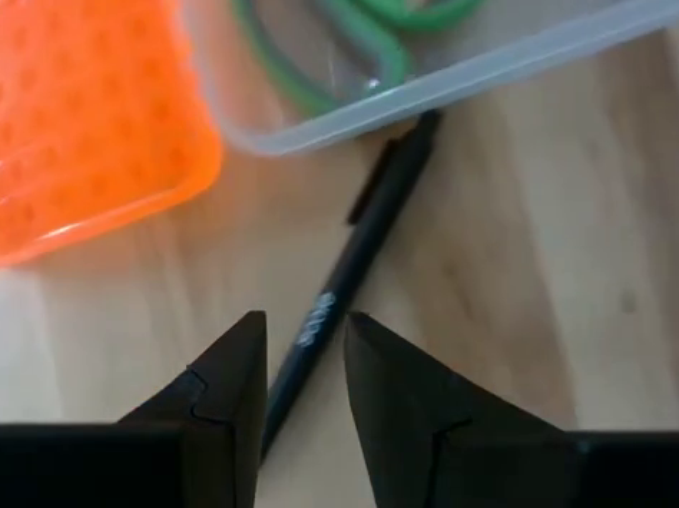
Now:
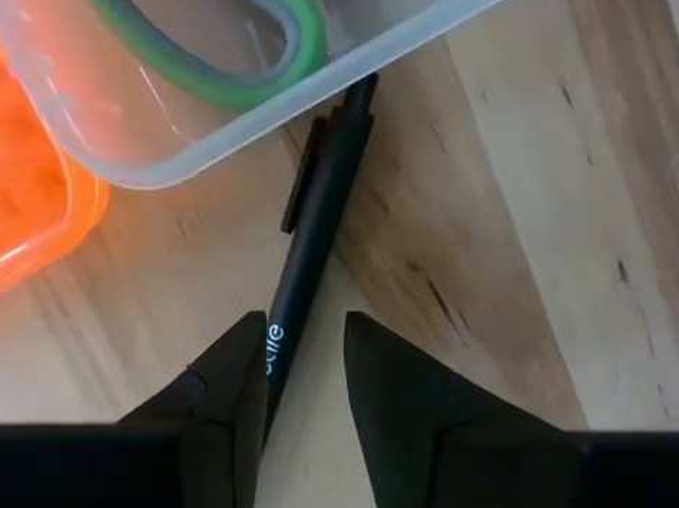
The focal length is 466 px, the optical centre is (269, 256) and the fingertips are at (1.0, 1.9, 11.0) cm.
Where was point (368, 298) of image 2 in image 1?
[407, 290]
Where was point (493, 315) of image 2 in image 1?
[510, 326]
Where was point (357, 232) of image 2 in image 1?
[406, 234]
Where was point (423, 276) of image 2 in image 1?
[455, 281]
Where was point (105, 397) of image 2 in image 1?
[174, 343]
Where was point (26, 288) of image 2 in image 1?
[134, 236]
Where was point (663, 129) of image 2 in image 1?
[673, 188]
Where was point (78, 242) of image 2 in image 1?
[187, 201]
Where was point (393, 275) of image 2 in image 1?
[430, 275]
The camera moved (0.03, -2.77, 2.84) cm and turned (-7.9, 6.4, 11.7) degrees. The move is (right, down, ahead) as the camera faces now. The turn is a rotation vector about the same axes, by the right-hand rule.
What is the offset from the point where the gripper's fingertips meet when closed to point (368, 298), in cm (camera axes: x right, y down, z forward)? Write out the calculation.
Same point in image 1: (407, 290)
Lens distortion: small
With the camera's turn undone = (407, 290) rotated by (7.9, -6.4, -11.7) degrees = (350, 203)
Parallax in y = 203 - 298 = -95 px
Pixels from centre = 203 - 256 = -53 px
Depth = (focal length × move down - pixels from centre × move ahead) / parallax = (466 × (-2.77) - (-53) × 2.84) / (-95) = (-1290.82 - (-150.52)) / (-95) = -1140.3 / (-95) = 12.0 cm
Right of the camera = (x - centre x) × depth / focal length = (368 - 269) × 12.0 / 466 = 2.5 cm
Down from the camera = (y - centre y) × depth / focal length = (298 - 256) × 12.0 / 466 = 1.1 cm
From the fingertips = (right, down, depth) - fingertips = (2.5, 1.1, 12.0) - (1.0, 1.9, 11.0) = (1.5, -0.8, 1.0) cm
Between the fingers? maybe
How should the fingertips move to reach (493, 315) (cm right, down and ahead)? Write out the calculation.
Same point in image 1: (510, 326)
Lens distortion: small
With the camera's turn undone = (510, 326) rotated by (7.9, -6.4, -11.7) degrees = (449, 217)
Parallax in y = 217 - 315 = -98 px
Pixels from centre = 217 - 256 = -39 px
Depth = (focal length × move down - pixels from centre × move ahead) / parallax = (466 × (-2.77) - (-39) × 2.84) / (-98) = (-1290.82 - (-110.76)) / (-98) = -1180.06 / (-98) = 12.0 cm
Right of the camera = (x - centre x) × depth / focal length = (493 - 269) × 12.0 / 466 = 5.8 cm
Down from the camera = (y - centre y) × depth / focal length = (315 - 256) × 12.0 / 466 = 1.5 cm
From the fingertips = (right, down, depth) - fingertips = (5.8, 1.5, 12.0) - (1.0, 1.9, 11.0) = (4.8, -0.4, 1.0) cm
Between the fingers? maybe
